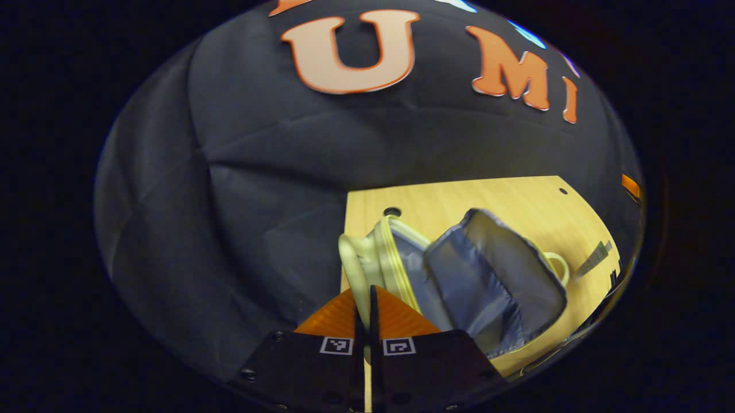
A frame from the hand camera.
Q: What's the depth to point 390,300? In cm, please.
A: ~10.6 cm
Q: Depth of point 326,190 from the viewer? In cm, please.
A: ~53.1 cm
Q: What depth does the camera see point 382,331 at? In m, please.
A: ~0.072 m
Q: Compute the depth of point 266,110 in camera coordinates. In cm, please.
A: ~35.1 cm
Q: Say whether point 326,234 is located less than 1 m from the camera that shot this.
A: yes
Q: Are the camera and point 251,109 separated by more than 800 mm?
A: no
